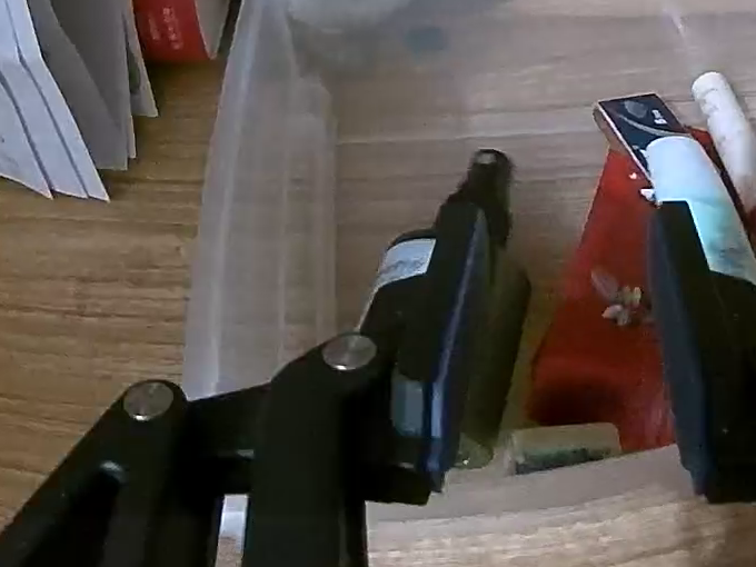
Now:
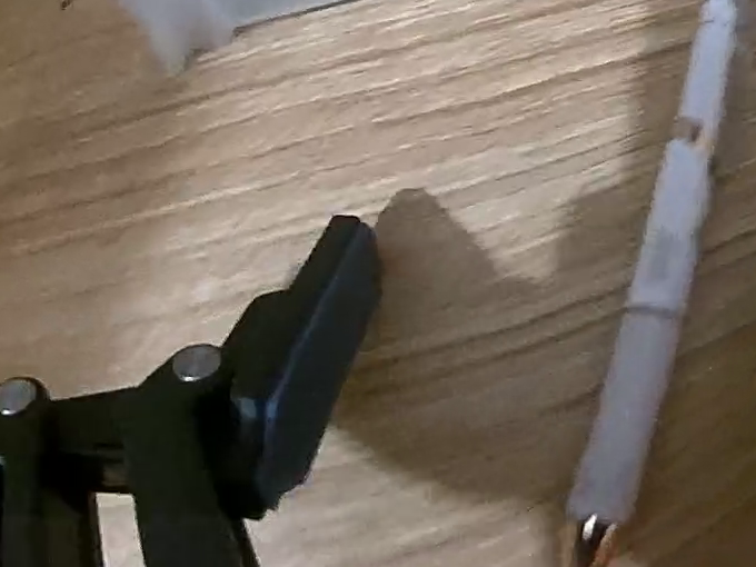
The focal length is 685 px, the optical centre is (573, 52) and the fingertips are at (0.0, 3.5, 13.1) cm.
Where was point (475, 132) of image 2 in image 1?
out of view
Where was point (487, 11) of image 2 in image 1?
[586, 552]
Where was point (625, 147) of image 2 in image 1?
out of view
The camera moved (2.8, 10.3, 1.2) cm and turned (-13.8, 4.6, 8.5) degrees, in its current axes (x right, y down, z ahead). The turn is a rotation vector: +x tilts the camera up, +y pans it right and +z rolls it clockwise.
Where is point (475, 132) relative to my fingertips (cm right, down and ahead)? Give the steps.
Match in image 1: out of view, so can't triangulate
Depth ≈ 14.4 cm
Right of the camera = (x − centre x) × depth ÷ focal length = (475 − 573) × 14.4 ÷ 685 = -2.1 cm
Down from the camera = (y − centre y) × depth ÷ focal length = (132 − 52) × 14.4 ÷ 685 = 1.7 cm
From the fingertips = (right, down, depth) − fingertips = (-2.1, 1.7, 14.4) − (0.0, 3.5, 13.1) = (-2.1, -1.8, 1.3) cm
Between the fingers? no
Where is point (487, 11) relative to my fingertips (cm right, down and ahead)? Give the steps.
Match in image 1: (586, 552)
Lens distortion: too large to triangulate
Depth ≈ 16.3 cm
Right of the camera = (x − centre x) × depth ÷ focal length = (487 − 573) × 16.3 ÷ 685 = -2.0 cm
Down from the camera = (y − centre y) × depth ÷ focal length = (11 − 52) × 16.3 ÷ 685 = -1.0 cm
From the fingertips = (right, down, depth) − fingertips = (-2.0, -1.0, 16.3) − (0.0, 3.5, 13.1) = (-2.0, -4.5, 3.2) cm
Between the fingers? no
